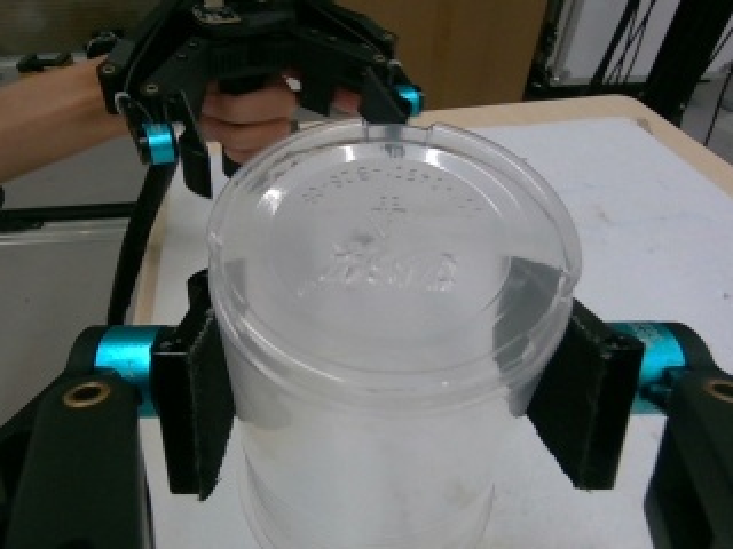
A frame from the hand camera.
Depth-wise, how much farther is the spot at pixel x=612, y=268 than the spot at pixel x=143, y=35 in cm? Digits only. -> 18.6
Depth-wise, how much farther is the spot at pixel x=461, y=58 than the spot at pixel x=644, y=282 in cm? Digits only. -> 149.6
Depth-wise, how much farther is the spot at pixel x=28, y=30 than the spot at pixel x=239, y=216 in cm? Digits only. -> 199.6
